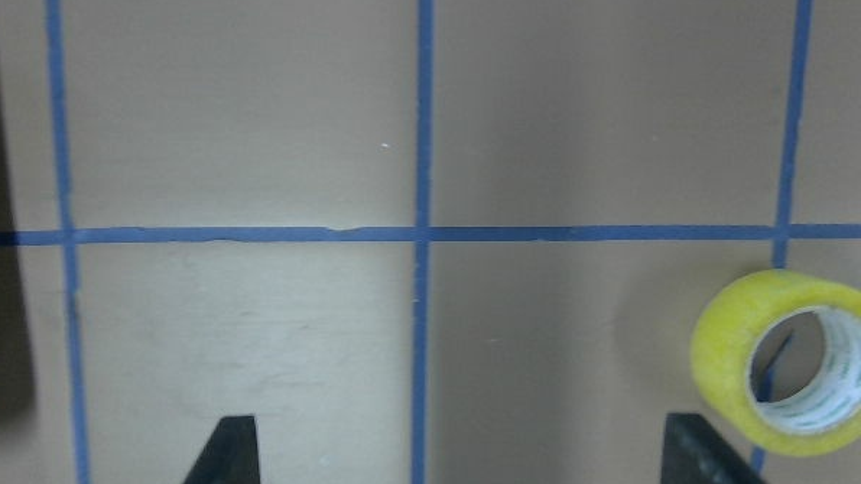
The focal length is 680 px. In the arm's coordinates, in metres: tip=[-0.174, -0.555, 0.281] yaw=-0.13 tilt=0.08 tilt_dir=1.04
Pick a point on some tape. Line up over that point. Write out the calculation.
Tape: pixel (818, 421)
Spot straight below the gripper: (424, 266)
Error right in the picture ~ 0.251 m
Error up in the picture ~ -0.099 m
Picture right, in the arm's axes = (cos(yaw), sin(yaw)) = (cos(-0.13), sin(-0.13)) = (0.992, -0.130)
Picture up, in the arm's axes = (-sin(yaw), cos(yaw)) = (0.130, 0.992)
Move = error right * picture right + error up * picture up = 0.251 * (0.992, -0.130) + (-0.099) * (0.130, 0.992) = (0.236, -0.131) m
Target = tip + move = (-0.174, -0.555) + (0.236, -0.131) = (0.062, -0.686) m
Length of the move = sqrt(0.236**2 + (-0.131)**2) = 0.270 m
Lined up before moving (within 0.02 m)? 0.270 >= 0.02, so no
